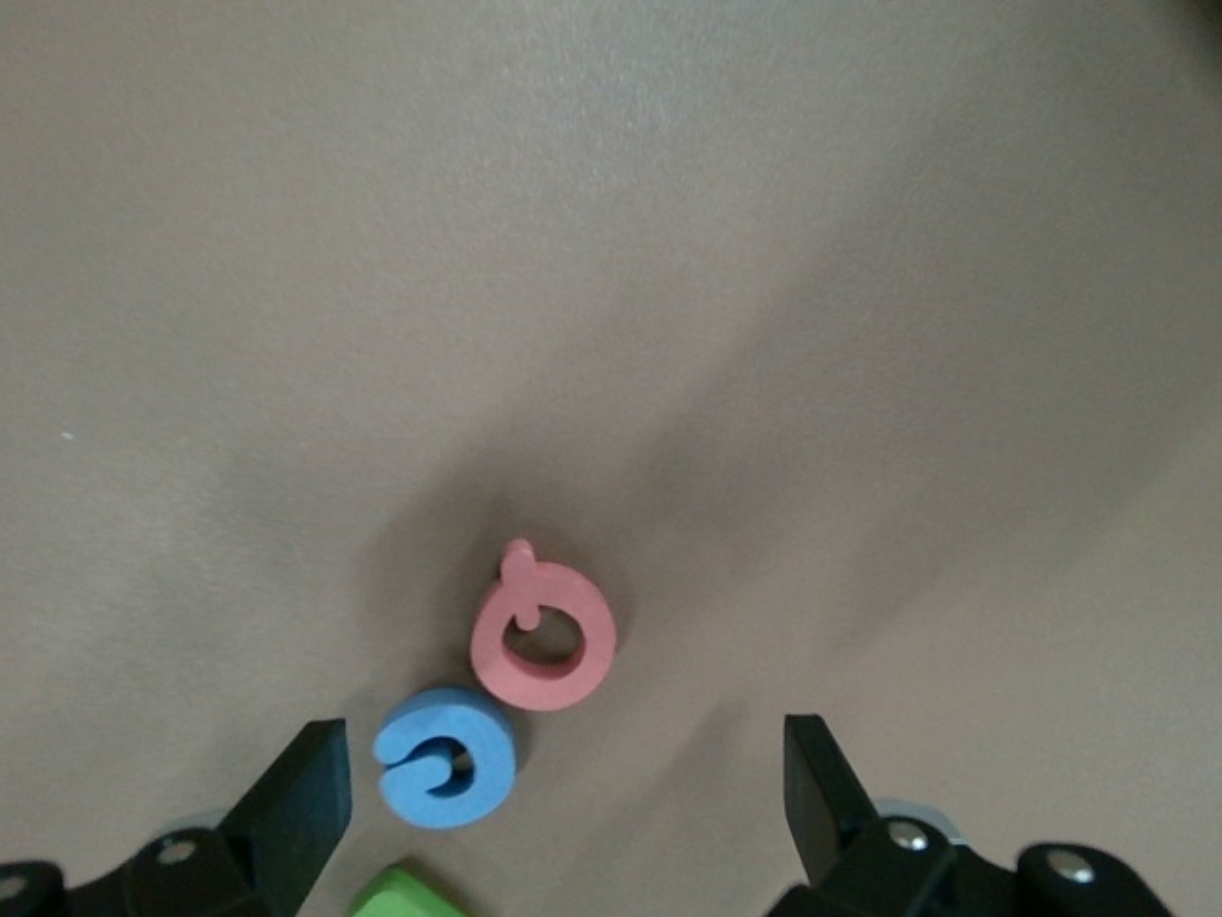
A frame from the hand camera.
the blue uppercase C-like letter seen at [440, 725] depth value:
169 mm
the blue uppercase C-like letter seen at [440, 725] - width:
29 mm
